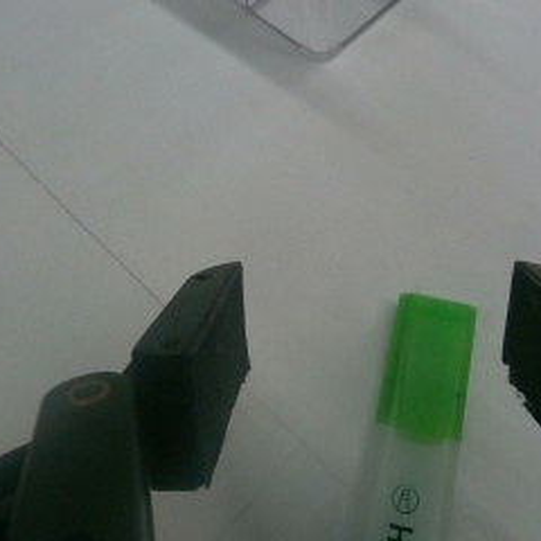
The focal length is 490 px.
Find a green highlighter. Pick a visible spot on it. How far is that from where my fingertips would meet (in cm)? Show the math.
Where the fingertips would meet: at (371, 298), depth ≈ 11.2 cm
Green highlighter: at (418, 433), depth ≈ 13.2 cm
Ahead = object depth − fingertip depth = 13.2 − 11.2 = 2.0 cm
Right of the fingertips ≈ 1.4 cm
Down from the fingertips ≈ 3.8 cm
Straight-line distance = √(ahead² + right² + down²) = √(2.0² + 1.4² + 3.8²) = 4.5 cm
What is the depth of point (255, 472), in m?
0.143
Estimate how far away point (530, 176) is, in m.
0.175
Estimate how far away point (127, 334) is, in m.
0.158
